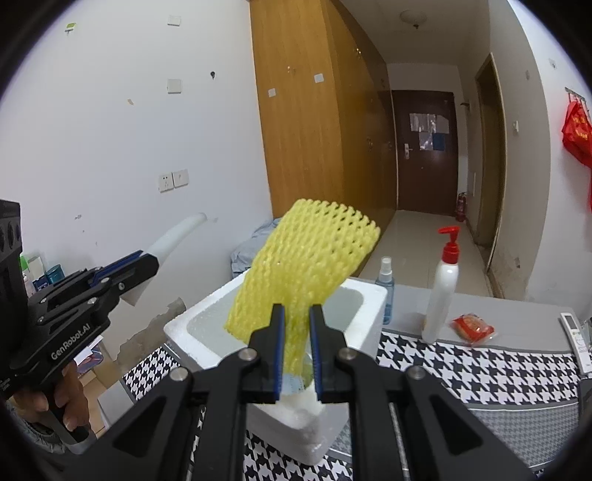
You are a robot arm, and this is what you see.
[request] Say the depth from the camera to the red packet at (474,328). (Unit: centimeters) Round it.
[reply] approximately 29 centimeters
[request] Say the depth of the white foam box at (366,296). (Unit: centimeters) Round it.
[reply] approximately 22 centimeters
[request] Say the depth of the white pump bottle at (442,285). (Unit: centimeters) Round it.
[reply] approximately 28 centimeters
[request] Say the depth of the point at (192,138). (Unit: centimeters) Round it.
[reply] approximately 103 centimeters
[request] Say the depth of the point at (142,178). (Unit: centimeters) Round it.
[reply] approximately 85 centimeters
